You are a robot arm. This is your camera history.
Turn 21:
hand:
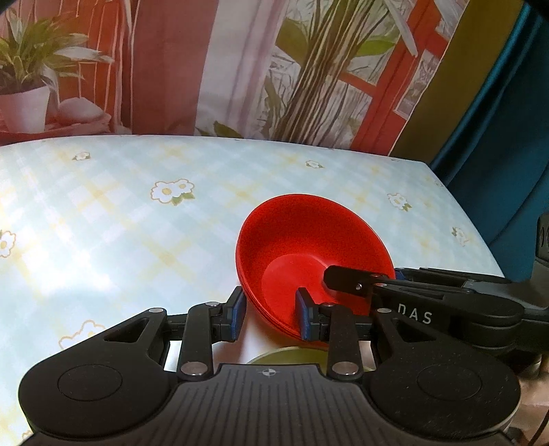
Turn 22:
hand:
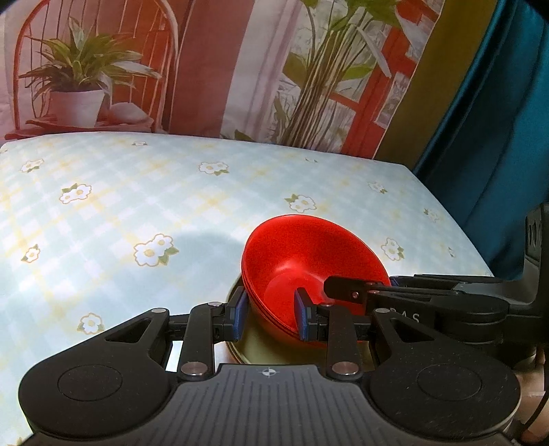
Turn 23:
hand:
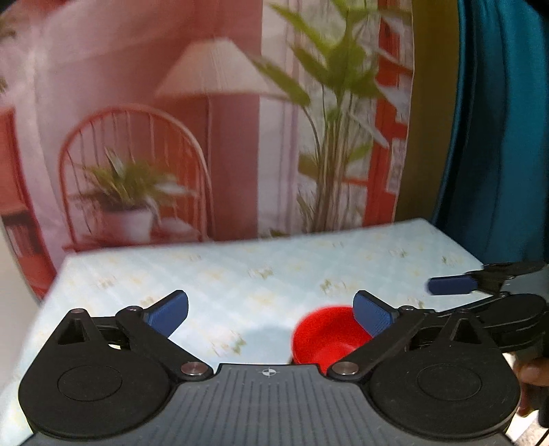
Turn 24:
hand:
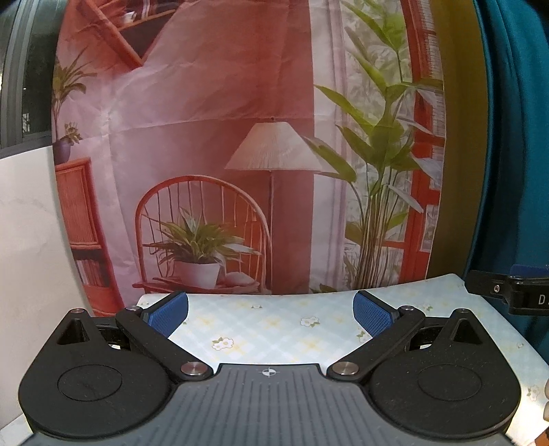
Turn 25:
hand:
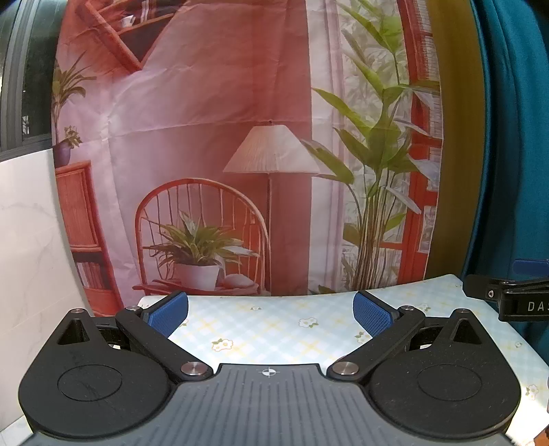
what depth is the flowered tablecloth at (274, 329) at I'd say 55.3 cm.
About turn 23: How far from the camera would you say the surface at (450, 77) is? Approximately 54.9 cm.
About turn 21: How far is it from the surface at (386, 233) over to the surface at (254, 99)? It comes to 28.1 cm.
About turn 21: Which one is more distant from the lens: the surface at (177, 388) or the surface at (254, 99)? Probably the surface at (254, 99).
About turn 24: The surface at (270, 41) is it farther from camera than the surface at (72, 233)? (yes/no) no
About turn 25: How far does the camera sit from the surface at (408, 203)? I'd estimate 65.1 cm.
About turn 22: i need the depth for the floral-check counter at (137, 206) 27.2 cm.
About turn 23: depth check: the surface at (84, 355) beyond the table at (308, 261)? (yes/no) no
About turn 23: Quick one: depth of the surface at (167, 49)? About 40.5 cm from the camera.
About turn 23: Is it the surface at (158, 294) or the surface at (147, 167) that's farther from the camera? The surface at (147, 167) is deeper.
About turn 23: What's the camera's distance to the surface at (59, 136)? Maybe 43.5 cm.
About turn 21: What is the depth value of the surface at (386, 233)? I'd estimate 29.3 cm.
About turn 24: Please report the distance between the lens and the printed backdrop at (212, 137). It's about 60.8 cm away.
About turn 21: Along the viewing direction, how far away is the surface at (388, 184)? Close to 37.6 cm.
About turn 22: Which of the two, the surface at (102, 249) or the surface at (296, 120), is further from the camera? It's the surface at (296, 120).
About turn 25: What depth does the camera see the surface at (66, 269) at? Somewhere near 82.9 cm.
